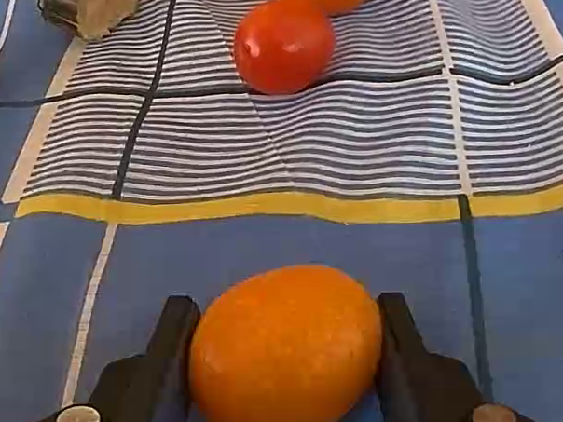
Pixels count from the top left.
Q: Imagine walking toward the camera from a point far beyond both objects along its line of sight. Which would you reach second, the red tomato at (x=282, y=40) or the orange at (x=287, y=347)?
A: the orange
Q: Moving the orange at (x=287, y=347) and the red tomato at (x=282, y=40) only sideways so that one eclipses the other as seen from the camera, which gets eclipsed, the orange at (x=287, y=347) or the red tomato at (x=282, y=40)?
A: the red tomato
